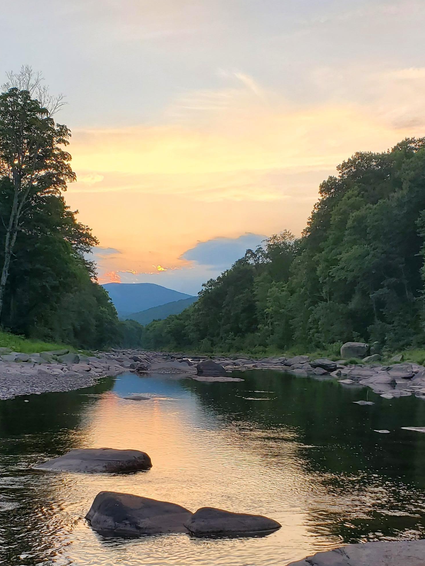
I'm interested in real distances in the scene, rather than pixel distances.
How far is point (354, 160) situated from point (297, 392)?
4768 cm

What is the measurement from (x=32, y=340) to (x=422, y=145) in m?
37.5

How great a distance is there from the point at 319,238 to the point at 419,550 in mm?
66013

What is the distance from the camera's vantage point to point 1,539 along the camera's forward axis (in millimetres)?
6936

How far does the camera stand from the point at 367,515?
8177 millimetres

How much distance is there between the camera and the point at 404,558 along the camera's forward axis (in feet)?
19.4

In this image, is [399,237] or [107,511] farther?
[399,237]

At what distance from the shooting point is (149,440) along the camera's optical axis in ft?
45.7

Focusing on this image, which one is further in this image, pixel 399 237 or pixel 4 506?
pixel 399 237

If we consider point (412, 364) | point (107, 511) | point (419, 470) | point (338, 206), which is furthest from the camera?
point (338, 206)

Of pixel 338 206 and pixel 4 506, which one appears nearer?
pixel 4 506

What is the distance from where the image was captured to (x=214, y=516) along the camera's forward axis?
7.60 m

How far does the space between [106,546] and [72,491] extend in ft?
7.60

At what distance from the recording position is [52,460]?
10824 mm

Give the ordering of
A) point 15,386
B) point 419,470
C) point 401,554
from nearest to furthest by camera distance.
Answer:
point 401,554
point 419,470
point 15,386

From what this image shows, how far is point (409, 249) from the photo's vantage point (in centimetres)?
5463

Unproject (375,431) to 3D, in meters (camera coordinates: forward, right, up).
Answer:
(15.29, 3.80, -3.47)

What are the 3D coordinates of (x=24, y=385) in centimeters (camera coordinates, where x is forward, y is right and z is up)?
(2347, -657, -363)

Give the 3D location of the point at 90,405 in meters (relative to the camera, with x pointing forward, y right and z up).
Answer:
(19.75, -3.60, -3.66)

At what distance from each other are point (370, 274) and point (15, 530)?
169ft

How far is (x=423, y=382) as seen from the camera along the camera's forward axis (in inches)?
1183

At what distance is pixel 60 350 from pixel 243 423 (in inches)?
1185

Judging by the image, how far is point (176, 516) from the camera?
25.4ft
